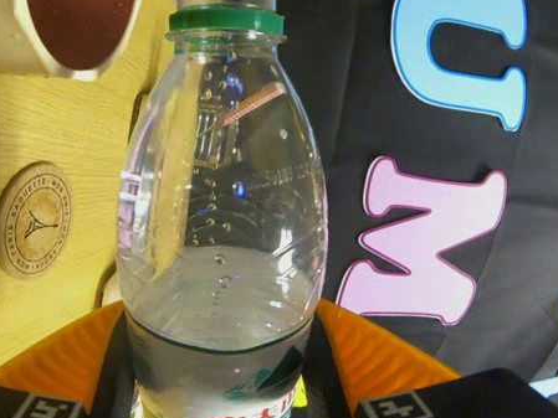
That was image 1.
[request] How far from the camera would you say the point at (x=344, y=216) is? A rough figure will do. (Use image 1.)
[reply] ~0.70 m
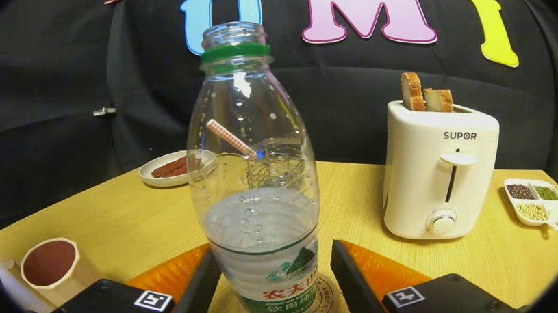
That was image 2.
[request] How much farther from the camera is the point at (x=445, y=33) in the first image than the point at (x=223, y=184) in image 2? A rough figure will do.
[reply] 0.55 m
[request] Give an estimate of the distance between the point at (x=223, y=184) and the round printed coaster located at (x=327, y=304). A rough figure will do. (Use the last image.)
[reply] ~0.15 m
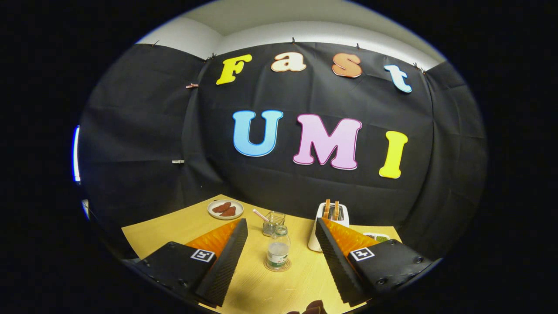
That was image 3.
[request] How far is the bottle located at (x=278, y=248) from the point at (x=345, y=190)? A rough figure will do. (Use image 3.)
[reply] ~0.53 m
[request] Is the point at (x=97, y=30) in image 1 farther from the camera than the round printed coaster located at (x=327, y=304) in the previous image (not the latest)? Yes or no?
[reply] no
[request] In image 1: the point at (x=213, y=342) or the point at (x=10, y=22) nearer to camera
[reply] the point at (x=10, y=22)
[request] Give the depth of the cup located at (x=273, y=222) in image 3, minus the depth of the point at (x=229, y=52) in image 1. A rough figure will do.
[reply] 0.45 m
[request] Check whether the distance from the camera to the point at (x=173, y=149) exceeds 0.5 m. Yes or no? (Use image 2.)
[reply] yes
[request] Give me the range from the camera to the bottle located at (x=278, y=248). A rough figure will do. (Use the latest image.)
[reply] ~0.29 m
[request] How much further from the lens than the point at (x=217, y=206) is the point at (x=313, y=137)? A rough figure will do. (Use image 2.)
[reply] ~0.48 m
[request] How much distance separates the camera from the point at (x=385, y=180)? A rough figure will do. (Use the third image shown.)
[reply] ~0.63 m
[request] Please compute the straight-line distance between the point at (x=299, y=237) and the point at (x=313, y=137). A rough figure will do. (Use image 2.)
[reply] ~0.49 m
